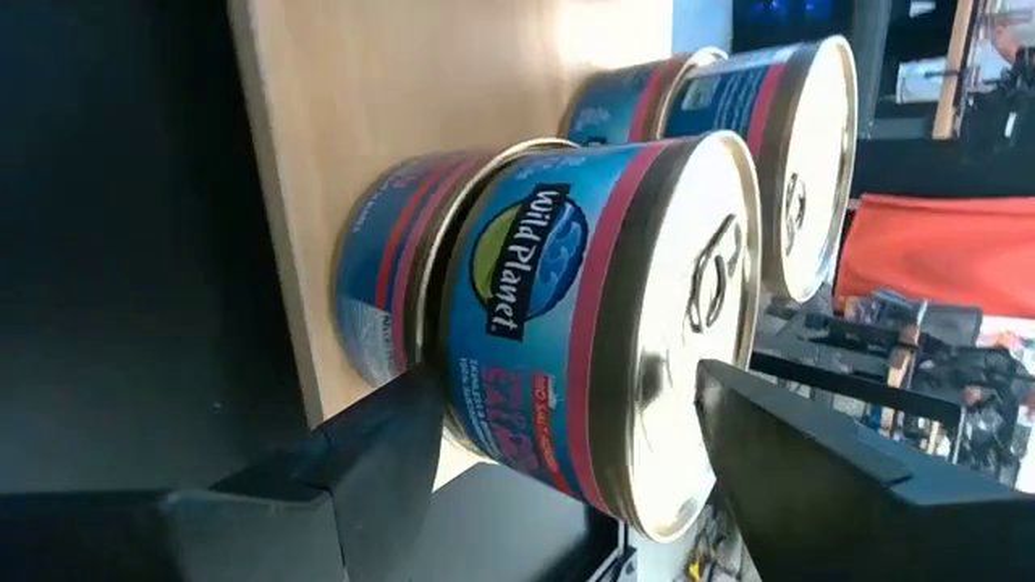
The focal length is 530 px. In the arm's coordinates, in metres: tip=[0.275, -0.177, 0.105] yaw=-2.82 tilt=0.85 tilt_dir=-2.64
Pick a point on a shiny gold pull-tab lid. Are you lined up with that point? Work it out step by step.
Shiny gold pull-tab lid: at (680, 356)
Where the gripper would land if lowered vertically: (579, 383)
Error right in the picture ≈ 0.016 m
Error up in the picture ≈ 0.005 m
Picture right, in the arm's axes = (cos(yaw), sin(yaw)) = (cos(-2.82), sin(-2.82)) = (-0.949, -0.316)
Picture up, in the arm's axes = (-sin(yaw), cos(yaw)) = (0.316, -0.949)
Move = error right × picture right + error up × picture up = 0.016 × (-0.949, -0.316) + 0.005 × (0.316, -0.949) = (-0.014, -0.010) m
Goal = tip + move = (0.275, -0.177) + (-0.014, -0.010) = (0.261, -0.187) m
Distance to move = √((-0.014)² + (-0.010)²) = 0.017 m
Lined up (within 0.02 m)? 0.017 < 0.02, so yes
